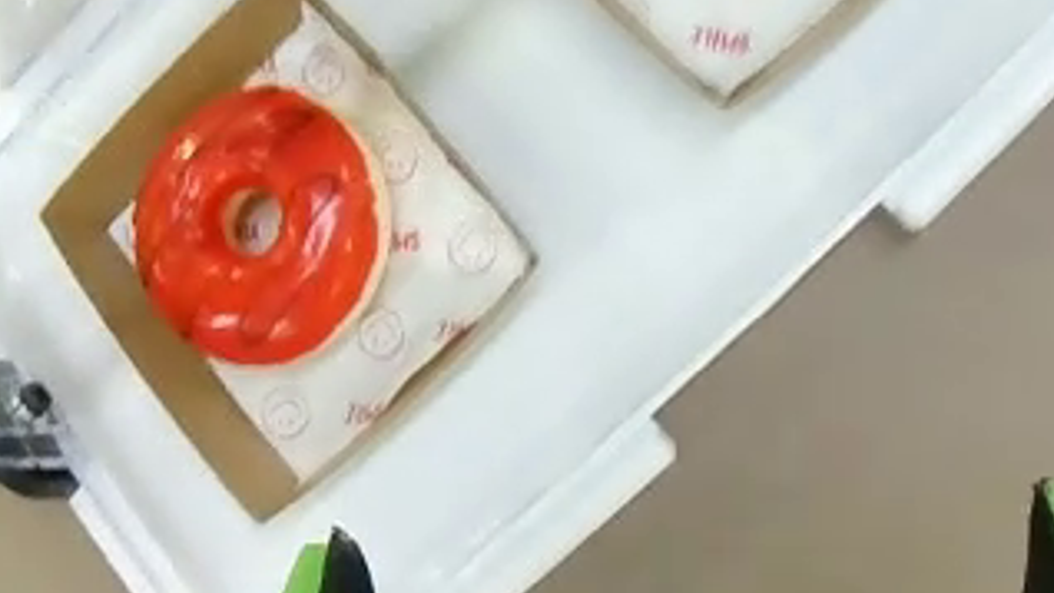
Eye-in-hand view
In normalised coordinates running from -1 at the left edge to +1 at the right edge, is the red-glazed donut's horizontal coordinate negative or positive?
negative
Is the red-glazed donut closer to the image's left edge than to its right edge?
yes
